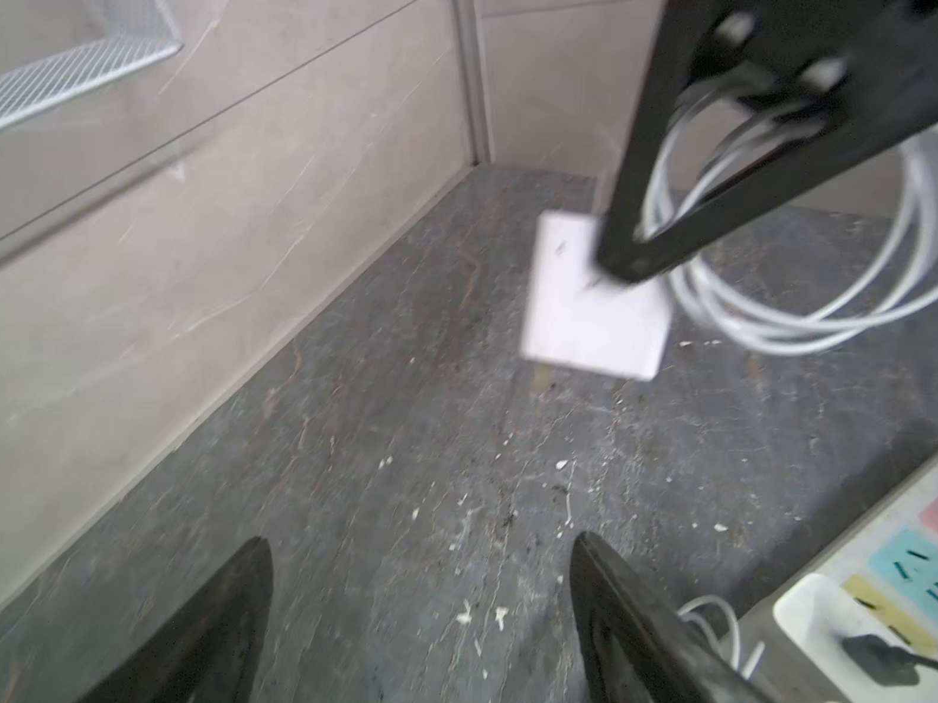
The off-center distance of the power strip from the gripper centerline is 23.9 cm right.
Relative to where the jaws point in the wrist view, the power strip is 11.8 cm down.
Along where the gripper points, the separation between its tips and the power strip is 6.2 cm.
